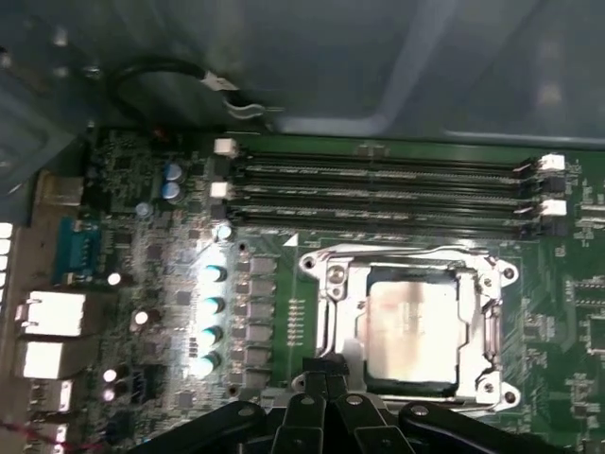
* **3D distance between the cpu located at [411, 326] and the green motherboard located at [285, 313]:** 5.8 cm
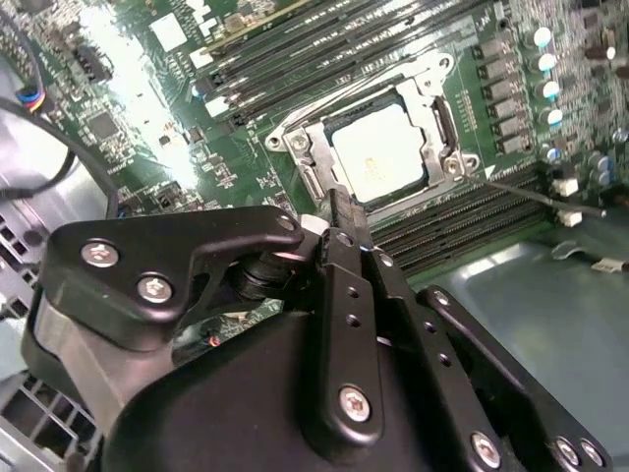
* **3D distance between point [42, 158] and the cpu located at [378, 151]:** 18.5 cm
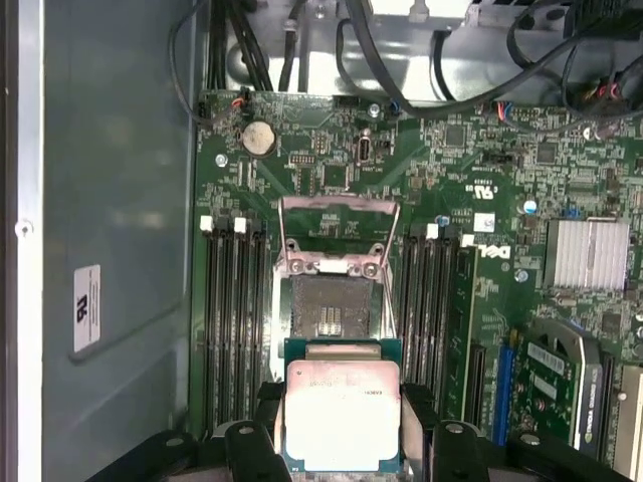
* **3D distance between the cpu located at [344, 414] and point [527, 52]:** 25.7 cm
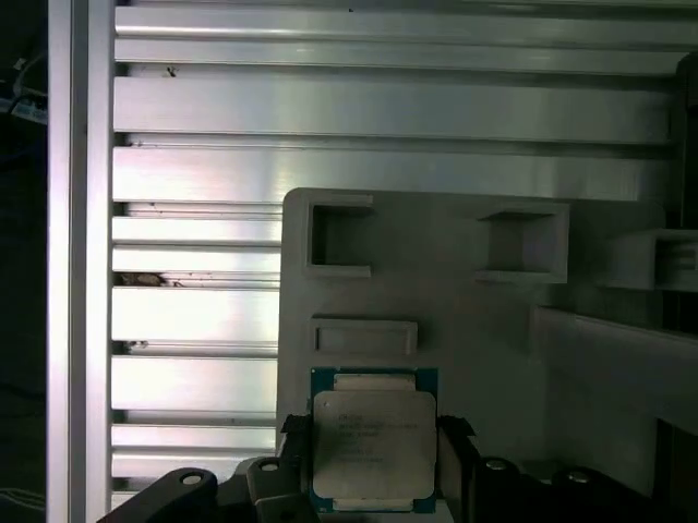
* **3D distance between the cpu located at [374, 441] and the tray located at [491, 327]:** 12.3 cm
